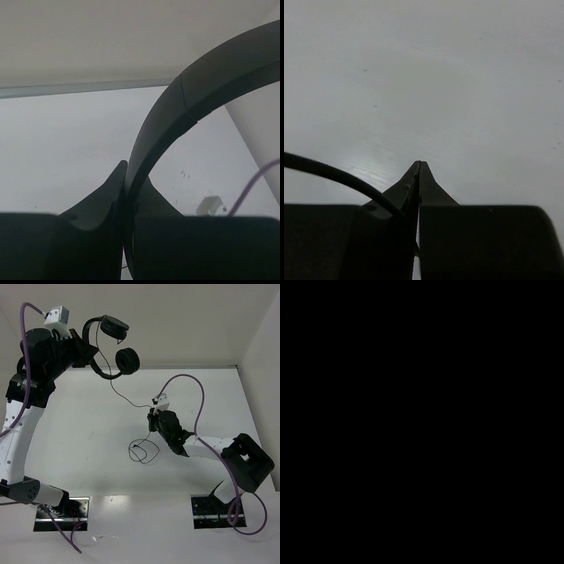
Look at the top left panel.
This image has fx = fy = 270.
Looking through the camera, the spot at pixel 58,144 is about 641 millimeters away.
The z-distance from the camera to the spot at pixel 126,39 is 655 millimeters.
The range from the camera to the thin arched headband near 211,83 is 74 millimeters.
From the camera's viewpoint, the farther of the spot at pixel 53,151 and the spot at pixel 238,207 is the spot at pixel 238,207.
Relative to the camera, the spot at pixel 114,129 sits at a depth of 724 millimeters.
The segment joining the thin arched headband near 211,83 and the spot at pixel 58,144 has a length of 605 millimeters.
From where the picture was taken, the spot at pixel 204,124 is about 874 millimeters away.
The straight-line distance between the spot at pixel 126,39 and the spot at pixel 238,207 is 552 millimeters.
